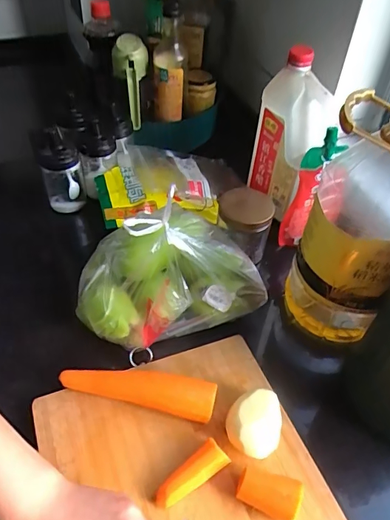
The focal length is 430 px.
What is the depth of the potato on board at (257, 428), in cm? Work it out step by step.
Endpoints: (258, 388), (258, 459)
True size: about 7.8 cm
Apparent size = 459 - 388 = 71 px
Distance = focal length * true size / apparent size = 430 * 7.8 / 71 = 47.2 cm
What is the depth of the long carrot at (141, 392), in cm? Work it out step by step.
Endpoints: (62, 371), (213, 408)
True size: about 17.6 cm
Apparent size = sqrt((213 - 62)^2 + (408 - 371)^2) = 155 px
Distance = focal length * true size / apparent size = 430 * 17.6 / 155 = 48.8 cm
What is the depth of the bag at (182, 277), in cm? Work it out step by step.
Endpoints: (99, 337), (224, 231)
True size: about 21.0 cm
Apparent size = sqrt((224 - 99)^2 + (337 - 231)^2) = 164 px
Distance = focal length * true size / apparent size = 430 * 21.0 / 164 = 55.1 cm
